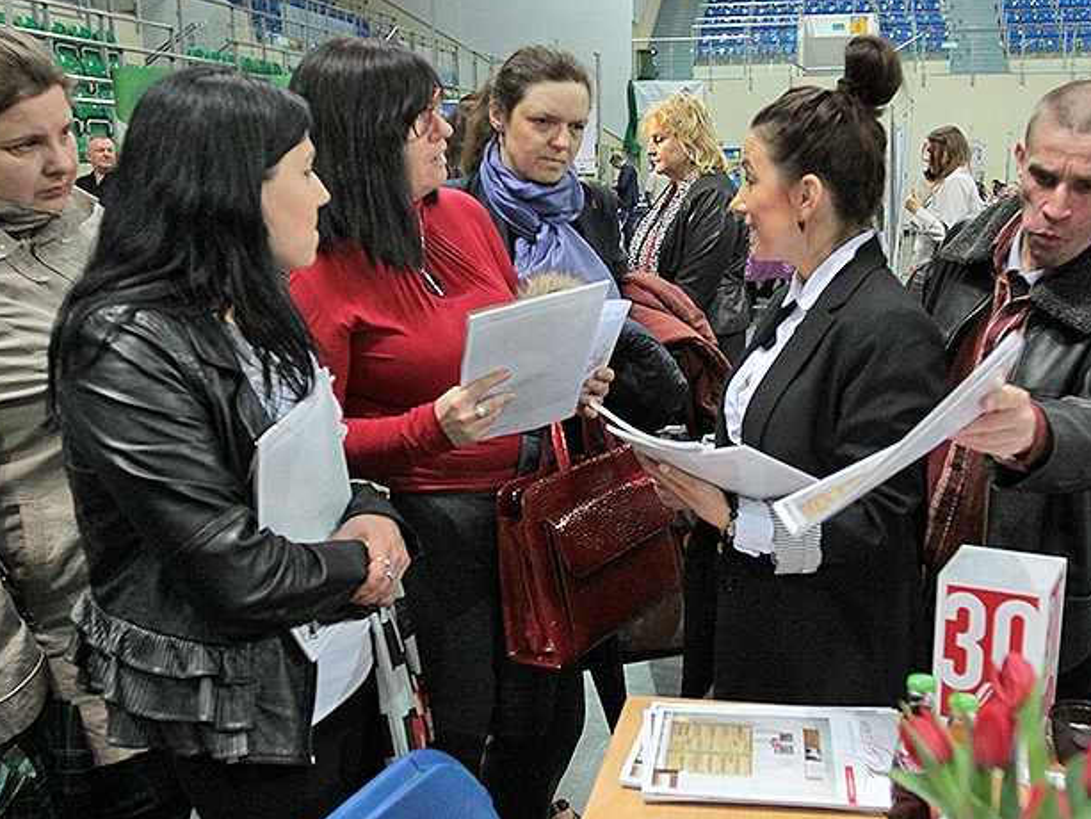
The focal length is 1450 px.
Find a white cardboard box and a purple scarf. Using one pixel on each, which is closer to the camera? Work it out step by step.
White cardboard box: pixel (997, 616), depth ~ 140.5 cm
Purple scarf: pixel (541, 219), depth ~ 233.7 cm
Comparison: 140.5 < 233.7
Answer: white cardboard box
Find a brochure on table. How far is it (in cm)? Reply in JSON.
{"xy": [767, 755], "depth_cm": 156.2}
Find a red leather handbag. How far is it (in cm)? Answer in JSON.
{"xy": [581, 549], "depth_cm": 197.1}
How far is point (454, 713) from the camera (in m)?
1.979
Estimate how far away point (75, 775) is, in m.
1.752
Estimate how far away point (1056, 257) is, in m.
1.752
